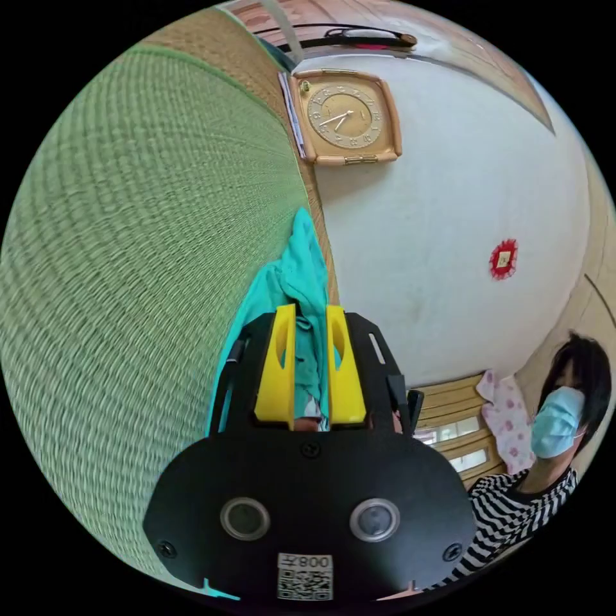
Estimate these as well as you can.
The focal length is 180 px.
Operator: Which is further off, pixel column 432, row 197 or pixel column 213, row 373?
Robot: pixel column 432, row 197
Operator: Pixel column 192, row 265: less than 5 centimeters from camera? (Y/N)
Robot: N
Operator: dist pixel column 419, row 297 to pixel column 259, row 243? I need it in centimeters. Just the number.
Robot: 109.1
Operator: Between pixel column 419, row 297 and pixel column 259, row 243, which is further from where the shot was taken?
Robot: pixel column 419, row 297
